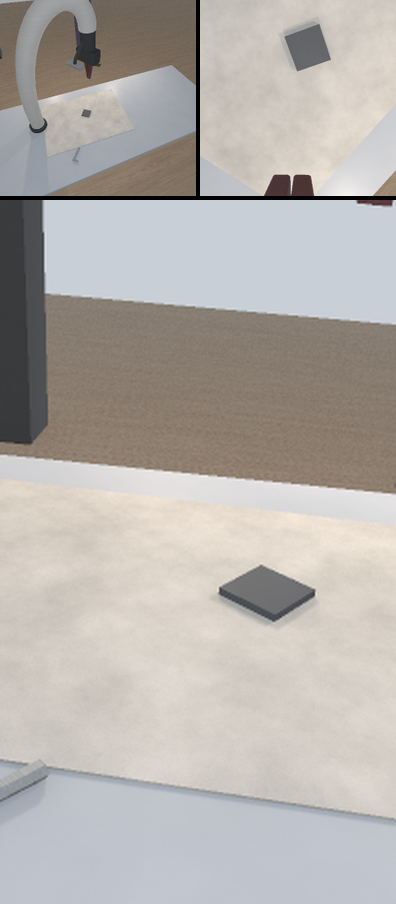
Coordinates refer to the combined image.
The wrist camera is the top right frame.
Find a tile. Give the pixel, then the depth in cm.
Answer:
(307, 47), 33.0 cm

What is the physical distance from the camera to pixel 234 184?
40.0 centimetres

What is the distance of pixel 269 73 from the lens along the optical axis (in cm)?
34.9

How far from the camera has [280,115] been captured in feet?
1.190

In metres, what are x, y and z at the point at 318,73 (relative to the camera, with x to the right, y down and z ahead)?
(0.026, -0.033, 0.343)

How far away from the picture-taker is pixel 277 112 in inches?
14.25

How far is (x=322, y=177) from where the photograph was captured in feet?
1.256

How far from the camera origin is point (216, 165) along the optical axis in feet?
1.284

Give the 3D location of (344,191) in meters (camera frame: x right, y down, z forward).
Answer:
(0.070, 0.143, 0.388)

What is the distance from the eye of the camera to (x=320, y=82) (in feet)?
1.135

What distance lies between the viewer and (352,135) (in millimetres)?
362
